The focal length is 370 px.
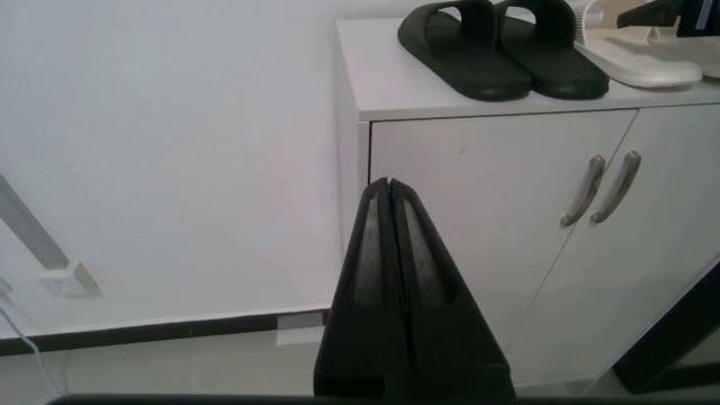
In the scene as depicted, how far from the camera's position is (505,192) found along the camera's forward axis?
409mm

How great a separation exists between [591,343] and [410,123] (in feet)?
2.218

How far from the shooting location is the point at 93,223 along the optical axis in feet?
2.428

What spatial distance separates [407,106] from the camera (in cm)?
32.1

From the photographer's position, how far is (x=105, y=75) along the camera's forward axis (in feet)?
1.867

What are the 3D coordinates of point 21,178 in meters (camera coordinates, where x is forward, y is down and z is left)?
(0.659, -0.053, 0.605)

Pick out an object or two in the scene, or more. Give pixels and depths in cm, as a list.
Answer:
- cabinet (473,146): 35.9 cm

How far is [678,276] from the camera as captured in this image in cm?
58.9

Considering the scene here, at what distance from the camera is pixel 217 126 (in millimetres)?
646

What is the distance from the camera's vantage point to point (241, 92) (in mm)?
615

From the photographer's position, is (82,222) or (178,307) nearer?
(82,222)

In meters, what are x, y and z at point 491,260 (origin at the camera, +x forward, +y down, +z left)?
(0.491, 0.072, -0.182)

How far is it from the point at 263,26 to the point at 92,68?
27.2 cm

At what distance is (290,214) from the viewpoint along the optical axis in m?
0.786

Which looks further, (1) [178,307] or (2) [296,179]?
(1) [178,307]

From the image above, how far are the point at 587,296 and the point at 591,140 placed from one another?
332 millimetres

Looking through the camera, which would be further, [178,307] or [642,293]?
[178,307]

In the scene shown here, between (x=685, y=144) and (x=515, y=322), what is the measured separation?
14.10 inches
